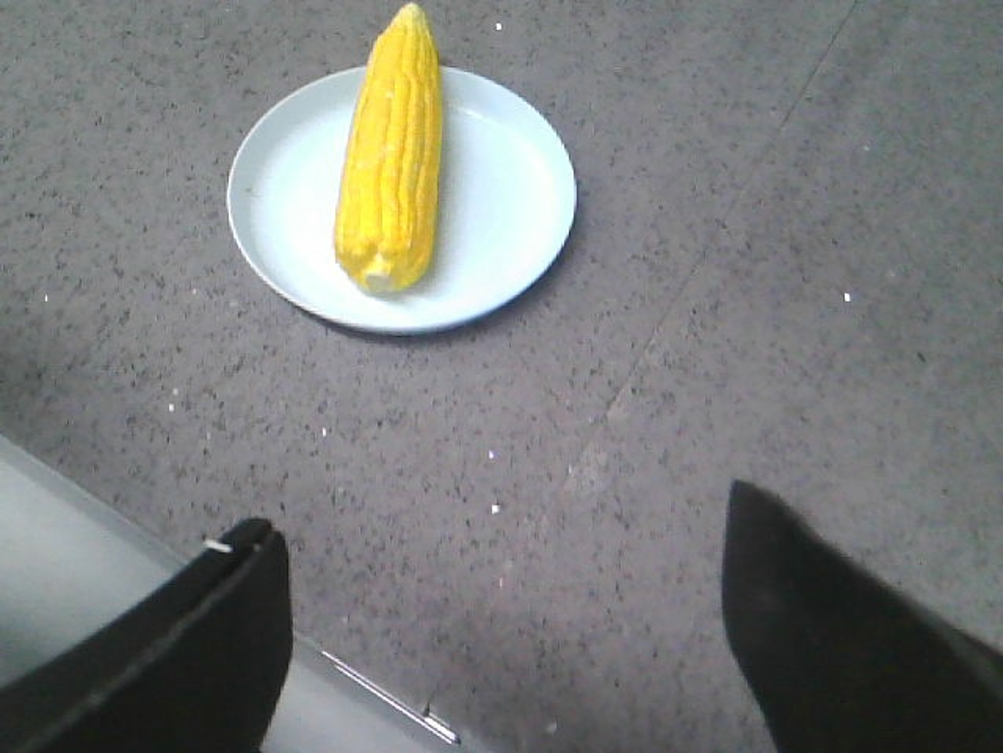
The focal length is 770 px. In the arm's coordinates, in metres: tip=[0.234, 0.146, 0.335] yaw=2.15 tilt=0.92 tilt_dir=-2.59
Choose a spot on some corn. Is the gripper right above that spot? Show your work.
Corn: at (387, 203)
Where the gripper would land: (494, 743)
Error right in the picture: about -0.050 m
Error up in the picture: about 0.224 m
Picture right, in the arm's axes = (cos(yaw), sin(yaw)) = (cos(2.15), sin(2.15)) = (-0.547, 0.837)
Picture up, in the arm's axes = (-sin(yaw), cos(yaw)) = (-0.837, -0.547)
Move = error right * picture right + error up * picture up = -0.050 * (-0.547, 0.837) + 0.224 * (-0.837, -0.547) = (-0.160, -0.164) m
Target = tip + move = (0.234, 0.146) + (-0.160, -0.164) = (0.074, -0.018) m
Distance to move = sqrt((-0.160)^2 + (-0.164)^2) = 0.229 m
Lined up (within 0.02 m)? 0.229 >= 0.02, so no
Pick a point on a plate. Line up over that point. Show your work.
Plate: at (506, 176)
Where the gripper would land: (494, 743)
Error right in the picture: about 0.009 m
Error up in the picture: about 0.287 m
Picture right, in the arm's axes = (cos(yaw), sin(yaw)) = (cos(2.15), sin(2.15)) = (-0.547, 0.837)
Picture up, in the arm's axes = (-sin(yaw), cos(yaw)) = (-0.837, -0.547)
Move = error right * picture right + error up * picture up = 0.009 * (-0.547, 0.837) + 0.287 * (-0.837, -0.547) = (-0.245, -0.149) m
Target = tip + move = (0.234, 0.146) + (-0.245, -0.149) = (-0.011, -0.003) m
Distance to move = sqrt((-0.245)^2 + (-0.149)^2) = 0.287 m
Already lined up (within 0.02 m)? 0.287 >= 0.02, so no
